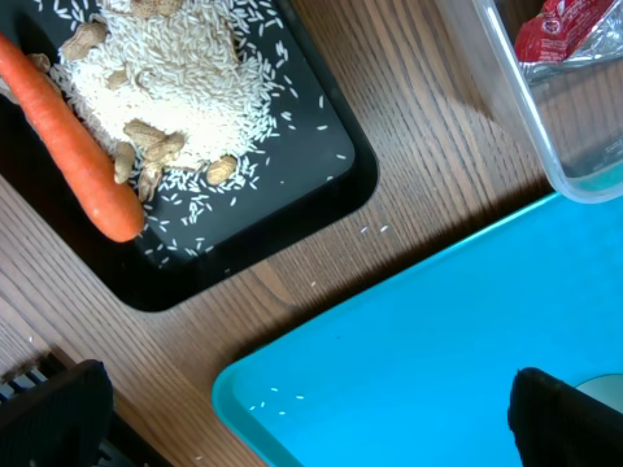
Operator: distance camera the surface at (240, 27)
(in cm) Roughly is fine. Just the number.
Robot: 23
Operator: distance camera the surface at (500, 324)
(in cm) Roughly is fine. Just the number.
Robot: 33
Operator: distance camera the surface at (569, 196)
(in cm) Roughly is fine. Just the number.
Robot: 18
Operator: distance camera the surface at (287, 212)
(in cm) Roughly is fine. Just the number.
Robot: 29
